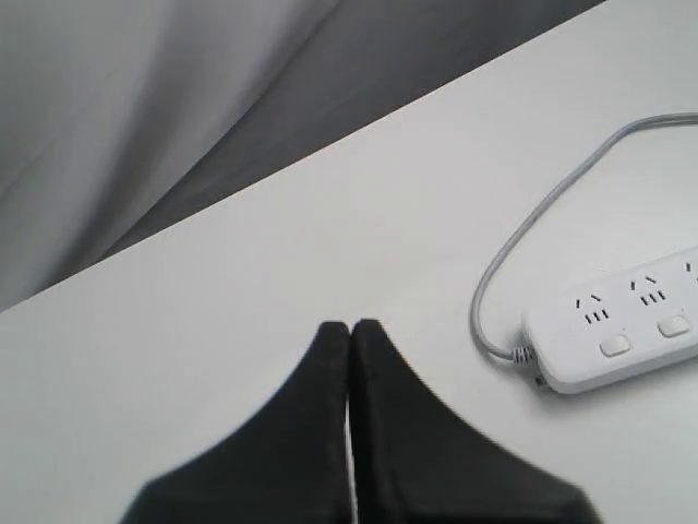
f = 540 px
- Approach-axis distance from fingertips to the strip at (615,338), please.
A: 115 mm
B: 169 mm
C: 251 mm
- C
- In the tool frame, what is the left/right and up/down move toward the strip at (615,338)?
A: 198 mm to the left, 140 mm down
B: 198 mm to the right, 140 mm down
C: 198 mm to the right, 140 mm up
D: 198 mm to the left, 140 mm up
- B
